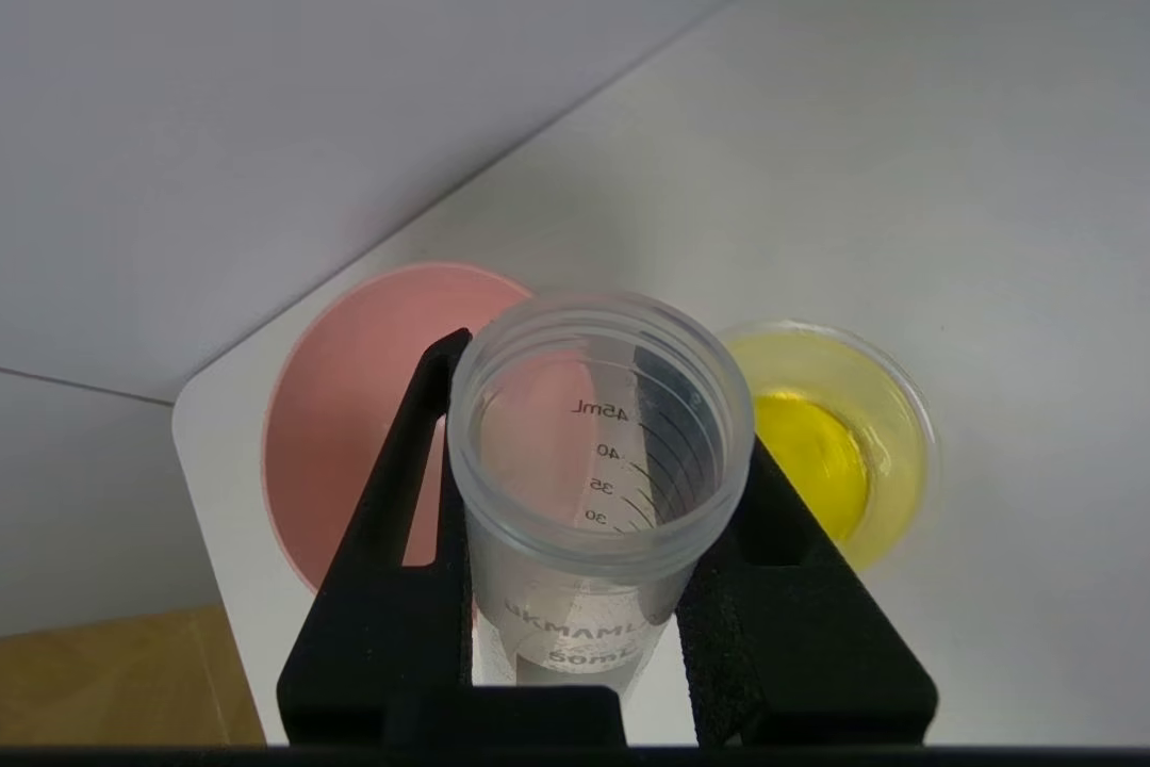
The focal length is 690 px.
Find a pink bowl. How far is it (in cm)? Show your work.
Location: (357, 353)
Edges: (270, 515), (453, 263)
Size in the image = √((453 − 270)² + (515 − 263)²) = 311 px
Physical size ≈ 13.1 cm
Distance from the camera = focal length × physical size / size in the image = 690 × 13.1 / 311 = 29.1 cm
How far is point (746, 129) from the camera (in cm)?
32.7
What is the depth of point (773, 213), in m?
0.316
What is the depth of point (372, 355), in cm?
32.4
